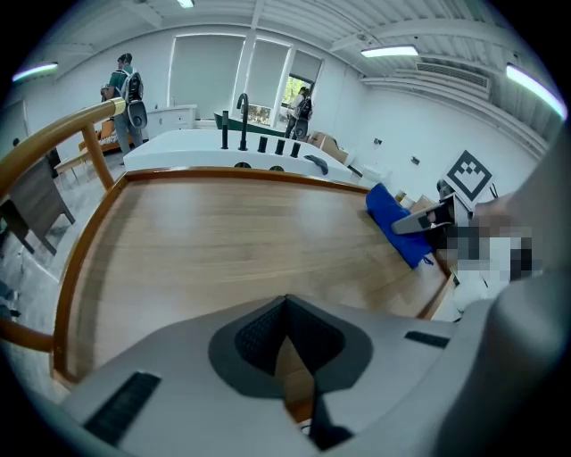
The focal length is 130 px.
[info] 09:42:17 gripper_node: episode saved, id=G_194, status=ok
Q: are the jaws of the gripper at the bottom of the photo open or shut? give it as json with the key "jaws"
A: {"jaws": "open"}
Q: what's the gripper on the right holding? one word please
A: cloth
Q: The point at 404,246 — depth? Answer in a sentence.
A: The z-distance from the camera to the point at 404,246 is 0.189 m.
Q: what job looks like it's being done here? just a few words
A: wiping down a wooden table
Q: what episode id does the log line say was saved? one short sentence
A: the saved episode id is G_194.
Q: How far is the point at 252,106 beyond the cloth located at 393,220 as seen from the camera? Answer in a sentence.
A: The difference in camera distance, the point at 252,106 minus the cloth located at 393,220, is 2.377 m.
